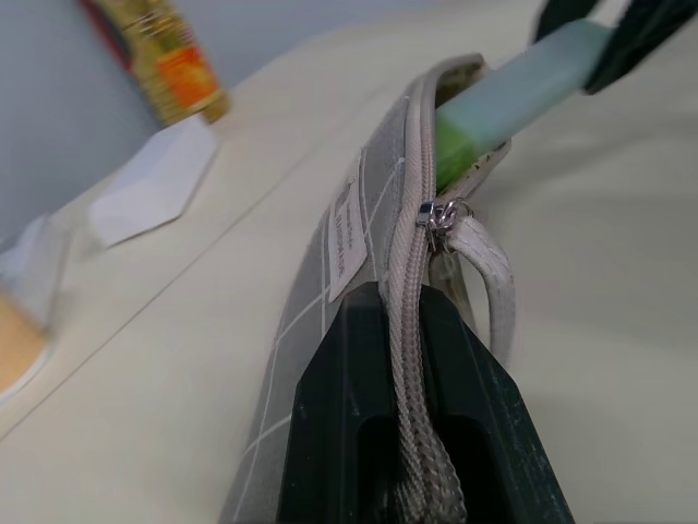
By what amount is the spot at pixel (176,155) deeper than the spot at pixel (417,373), in mm? Format: JSON
Answer:
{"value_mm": 346}
Please identify which of the spot at pixel (55,318) and the spot at pixel (437,378) is nearest the camera. Format: JSON
Answer:
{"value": "spot at pixel (437,378)"}
What's the camera depth reading for the spot at pixel (70,261), in mm? Format: JSON
Answer:
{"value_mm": 407}
For this image, is the spot at pixel (672,27) less than 300 millimeters away from the camera? Format: JSON
Answer:
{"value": true}
Would you say the spot at pixel (217,161) lies more than 200 millimeters from where the camera is? Format: JSON
Answer:
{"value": true}
Calculate the distance from the spot at pixel (217,161) to the spot at pixel (417,373). I need it in mm. Format: JSON
Answer:
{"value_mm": 448}
